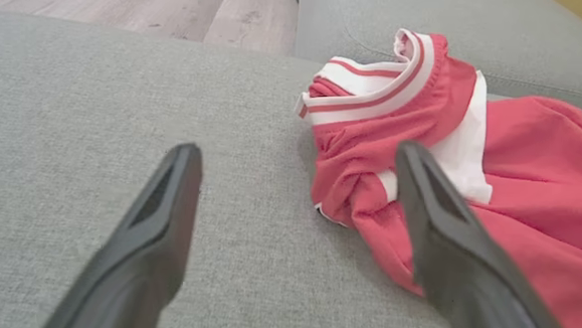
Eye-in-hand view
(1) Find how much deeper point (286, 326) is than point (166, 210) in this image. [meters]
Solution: roughly 0.130 m
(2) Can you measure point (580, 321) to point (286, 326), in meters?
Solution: roughly 0.128 m
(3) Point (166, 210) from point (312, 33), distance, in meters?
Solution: roughly 0.793 m
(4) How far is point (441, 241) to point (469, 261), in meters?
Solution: roughly 0.007 m
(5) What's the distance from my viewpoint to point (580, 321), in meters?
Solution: roughly 0.217 m
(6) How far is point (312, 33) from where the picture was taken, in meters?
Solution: roughly 0.841 m
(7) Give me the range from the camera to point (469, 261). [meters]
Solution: roughly 0.077 m
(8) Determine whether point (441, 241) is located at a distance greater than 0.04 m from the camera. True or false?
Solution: true
